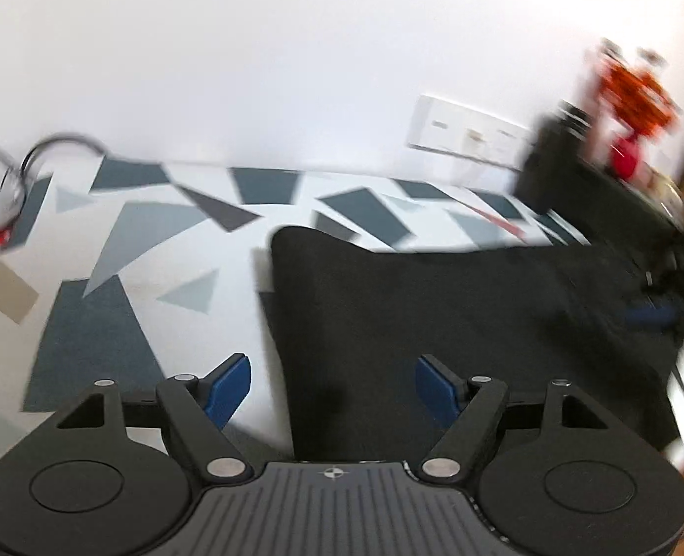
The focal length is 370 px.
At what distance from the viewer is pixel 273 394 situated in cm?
24.0

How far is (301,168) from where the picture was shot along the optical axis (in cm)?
52.7

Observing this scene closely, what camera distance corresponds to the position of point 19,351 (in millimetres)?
188

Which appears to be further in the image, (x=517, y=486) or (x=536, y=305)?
(x=536, y=305)

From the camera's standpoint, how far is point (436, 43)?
18.25 inches

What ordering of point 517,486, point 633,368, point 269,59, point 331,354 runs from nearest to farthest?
point 517,486 < point 331,354 < point 633,368 < point 269,59

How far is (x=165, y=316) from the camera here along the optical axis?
10.38 inches

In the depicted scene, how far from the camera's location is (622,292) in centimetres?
45.9

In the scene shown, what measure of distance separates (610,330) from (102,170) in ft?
2.136

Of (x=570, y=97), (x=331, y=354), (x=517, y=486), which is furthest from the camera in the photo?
(x=570, y=97)

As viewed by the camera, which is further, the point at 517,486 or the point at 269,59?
the point at 269,59

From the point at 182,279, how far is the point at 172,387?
22.7 cm

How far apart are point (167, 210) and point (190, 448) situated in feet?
1.158

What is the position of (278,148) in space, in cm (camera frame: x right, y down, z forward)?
(-8.8, -18.3, 49.6)

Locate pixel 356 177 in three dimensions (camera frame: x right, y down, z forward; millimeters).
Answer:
(23, -155, 559)

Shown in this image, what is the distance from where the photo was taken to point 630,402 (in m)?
0.279

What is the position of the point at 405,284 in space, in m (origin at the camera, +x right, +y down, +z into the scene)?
(0.055, 0.006, 0.320)

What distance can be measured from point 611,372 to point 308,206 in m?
0.399

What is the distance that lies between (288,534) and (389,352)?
0.702ft

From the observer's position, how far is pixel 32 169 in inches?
13.37

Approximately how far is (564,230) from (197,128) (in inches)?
26.93

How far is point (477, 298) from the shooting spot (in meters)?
0.335

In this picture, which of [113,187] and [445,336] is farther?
[113,187]
